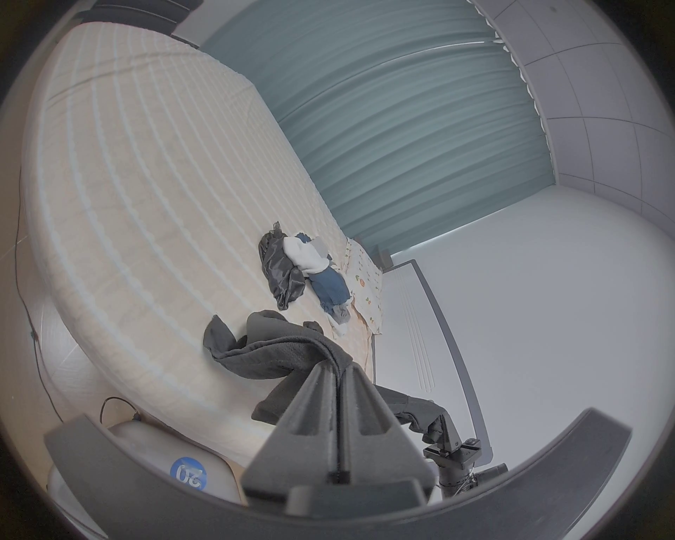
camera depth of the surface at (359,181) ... 1.59 m
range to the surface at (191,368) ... 0.23 m
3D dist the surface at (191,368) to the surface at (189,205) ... 0.35 m
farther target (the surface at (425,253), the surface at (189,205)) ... the surface at (425,253)
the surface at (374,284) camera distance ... 1.33 m
